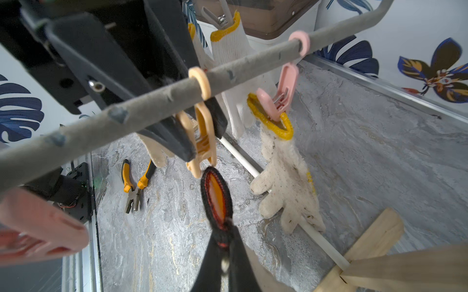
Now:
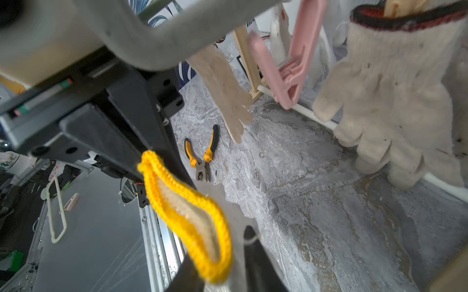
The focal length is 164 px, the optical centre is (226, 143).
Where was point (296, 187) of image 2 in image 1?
hidden
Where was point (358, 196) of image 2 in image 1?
[258, 236]
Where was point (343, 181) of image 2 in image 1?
[250, 220]
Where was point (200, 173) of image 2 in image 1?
[132, 201]
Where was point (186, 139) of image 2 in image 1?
[125, 161]
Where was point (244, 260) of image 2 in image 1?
moved
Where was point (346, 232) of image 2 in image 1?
hidden
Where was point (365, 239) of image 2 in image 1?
hidden
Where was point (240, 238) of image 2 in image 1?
moved
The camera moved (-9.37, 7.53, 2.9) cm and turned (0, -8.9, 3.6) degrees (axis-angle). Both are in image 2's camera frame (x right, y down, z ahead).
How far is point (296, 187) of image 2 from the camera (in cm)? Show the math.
Match in image 1: hidden, so can't triangulate
Estimated depth ≈ 30.2 cm
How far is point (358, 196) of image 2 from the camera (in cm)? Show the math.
Match in image 1: (258, 236)
Lens distortion: small, but non-square pixels can throw off triangulation
Estimated depth ≈ 25.7 cm
